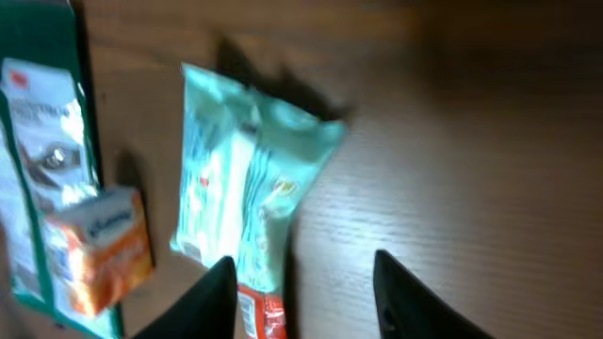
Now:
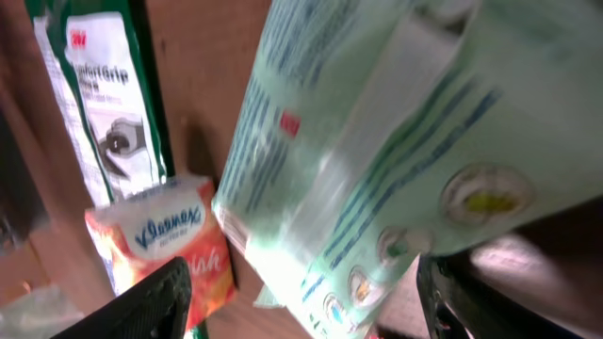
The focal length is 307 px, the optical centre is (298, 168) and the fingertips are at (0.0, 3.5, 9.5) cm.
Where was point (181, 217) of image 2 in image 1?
[119, 217]
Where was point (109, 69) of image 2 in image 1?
[53, 108]
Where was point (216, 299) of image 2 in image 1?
[139, 275]
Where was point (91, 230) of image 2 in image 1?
[52, 227]
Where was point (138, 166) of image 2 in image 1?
[70, 179]
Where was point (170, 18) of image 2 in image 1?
[113, 80]
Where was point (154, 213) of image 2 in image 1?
[100, 214]
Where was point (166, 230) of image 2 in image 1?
[108, 225]
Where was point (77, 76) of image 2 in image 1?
[10, 105]
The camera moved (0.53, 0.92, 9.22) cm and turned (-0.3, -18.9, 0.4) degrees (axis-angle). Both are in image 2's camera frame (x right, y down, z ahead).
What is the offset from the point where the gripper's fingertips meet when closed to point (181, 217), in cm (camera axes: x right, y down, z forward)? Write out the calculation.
Same point in image 1: (119, 217)
Lens distortion: small
With the camera's turn undone = (119, 217) rotated by (0.3, 18.9, -0.4) degrees = (237, 210)
Disparity in x = 237 - 181 = 56 px
Pixels from centre = 237 - 298 = -61 px
Depth = (focal length · move right - pixels from centre · move ahead) / disparity = (307 · 0.53 - (-61) · 9.22) / 56 = (162.71 - (-562.42)) / 56 = 725.13 / 56 = 12.9 cm
Right of the camera = (x - centre x) · depth / focal length = (181 - 298) · 12.9 / 307 = -4.9 cm
Down from the camera = (y - centre y) · depth / focal length = (217 - 168) · 12.9 / 307 = 2.1 cm
Offset = (right, down, depth) - fingertips = (-4.9, 2.1, 12.9) - (0.0, 3.5, 9.5) = (-4.9, -1.4, 3.4) cm
If I closed now, would that point be between the fingertips? no
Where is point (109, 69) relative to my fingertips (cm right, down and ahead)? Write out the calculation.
Same point in image 1: (53, 108)
Lens distortion: small
With the camera's turn undone = (53, 108) rotated by (0.3, 18.9, -0.4) degrees = (188, 118)
Disparity in x = 188 - 109 = 79 px
Pixels from centre = 188 - 298 = -110 px
Depth = (focal length · move right - pixels from centre · move ahead) / disparity = (307 · 0.53 - (-110) · 9.22) / 79 = (162.71 - (-1014.2)) / 79 = 1176.91 / 79 = 14.9 cm
Right of the camera = (x - centre x) · depth / focal length = (109 - 298) · 14.9 / 307 = -9.2 cm
Down from the camera = (y - centre y) · depth / focal length = (69 - 168) · 14.9 / 307 = -4.8 cm
Offset = (right, down, depth) - fingertips = (-9.2, -4.8, 14.9) - (0.0, 3.5, 9.5) = (-9.2, -8.3, 5.4) cm
If I closed now, would that point be between the fingertips? no
